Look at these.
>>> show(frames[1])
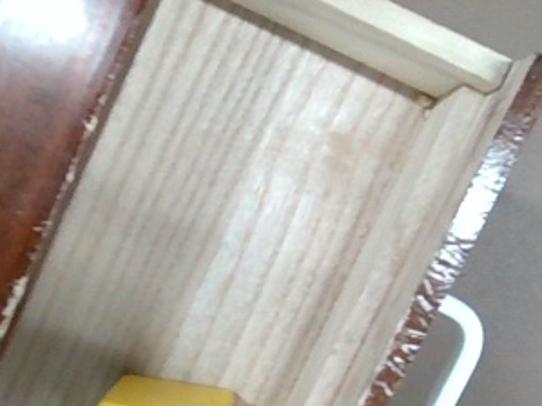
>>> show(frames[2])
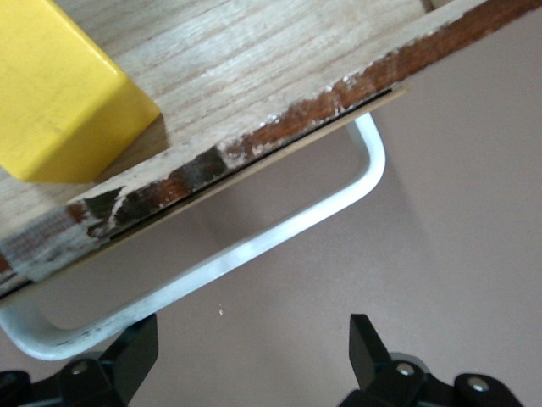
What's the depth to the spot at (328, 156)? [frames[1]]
Approx. 29.7 centimetres

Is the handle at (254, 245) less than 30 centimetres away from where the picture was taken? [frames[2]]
Yes

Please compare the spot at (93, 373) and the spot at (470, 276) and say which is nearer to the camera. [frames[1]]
The spot at (93, 373)

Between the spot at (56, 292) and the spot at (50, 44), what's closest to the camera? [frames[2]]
The spot at (50, 44)

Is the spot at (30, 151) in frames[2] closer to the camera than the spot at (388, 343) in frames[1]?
Yes

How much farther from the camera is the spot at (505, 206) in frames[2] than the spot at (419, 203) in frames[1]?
4.7 centimetres

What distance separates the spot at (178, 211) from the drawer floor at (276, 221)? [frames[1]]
Approx. 4.1 centimetres

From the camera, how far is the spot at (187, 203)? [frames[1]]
Approx. 29.7 centimetres

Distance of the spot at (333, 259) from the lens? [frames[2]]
Approx. 28.7 centimetres

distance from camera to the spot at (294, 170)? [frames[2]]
Approx. 28.3 centimetres

